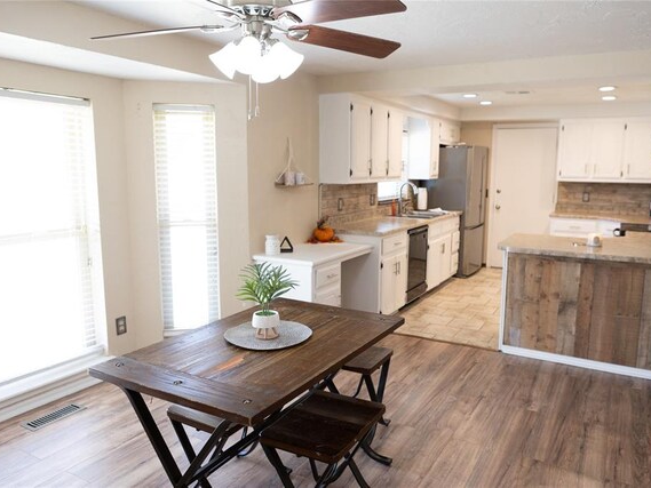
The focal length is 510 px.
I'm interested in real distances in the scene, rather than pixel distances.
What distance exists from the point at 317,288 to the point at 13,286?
199 centimetres

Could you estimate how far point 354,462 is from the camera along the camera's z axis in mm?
2372

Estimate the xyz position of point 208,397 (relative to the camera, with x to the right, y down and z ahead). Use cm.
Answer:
(-40, 53, 175)

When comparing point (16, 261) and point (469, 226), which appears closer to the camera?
point (16, 261)

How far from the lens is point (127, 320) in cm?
386

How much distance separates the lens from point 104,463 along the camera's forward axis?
262cm

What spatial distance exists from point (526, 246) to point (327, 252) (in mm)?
1594

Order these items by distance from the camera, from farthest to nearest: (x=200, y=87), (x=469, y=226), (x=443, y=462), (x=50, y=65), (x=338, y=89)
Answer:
(x=469, y=226), (x=338, y=89), (x=200, y=87), (x=50, y=65), (x=443, y=462)

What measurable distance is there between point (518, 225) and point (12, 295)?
21.1 ft

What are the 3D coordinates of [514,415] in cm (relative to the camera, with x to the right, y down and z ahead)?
(117, 106, 312)

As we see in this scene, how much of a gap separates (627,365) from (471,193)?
3.49 metres

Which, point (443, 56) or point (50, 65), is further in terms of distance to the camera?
point (443, 56)

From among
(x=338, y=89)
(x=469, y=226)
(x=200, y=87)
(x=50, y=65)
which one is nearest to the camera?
(x=50, y=65)

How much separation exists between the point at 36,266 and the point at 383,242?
2.76 m

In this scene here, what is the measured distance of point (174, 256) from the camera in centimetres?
396

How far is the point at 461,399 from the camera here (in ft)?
10.9

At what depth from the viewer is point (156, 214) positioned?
12.5 ft

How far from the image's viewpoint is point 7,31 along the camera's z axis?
2.37m

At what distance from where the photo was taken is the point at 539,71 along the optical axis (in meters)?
3.81

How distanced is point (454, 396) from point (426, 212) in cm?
341

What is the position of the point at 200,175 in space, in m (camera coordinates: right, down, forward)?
(-0.96, -0.53, 3.92)

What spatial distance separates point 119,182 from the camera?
3.70 meters
